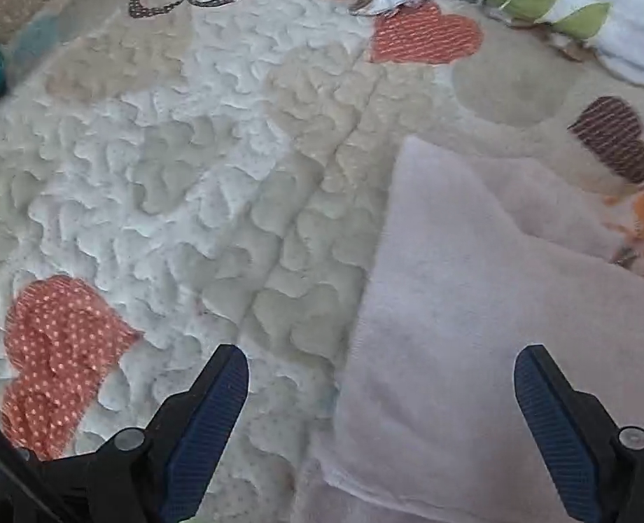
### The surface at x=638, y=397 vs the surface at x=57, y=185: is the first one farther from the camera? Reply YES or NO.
NO

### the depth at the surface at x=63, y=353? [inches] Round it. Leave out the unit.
7

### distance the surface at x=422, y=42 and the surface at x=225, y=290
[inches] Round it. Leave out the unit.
9

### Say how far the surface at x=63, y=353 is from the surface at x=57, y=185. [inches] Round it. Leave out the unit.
4

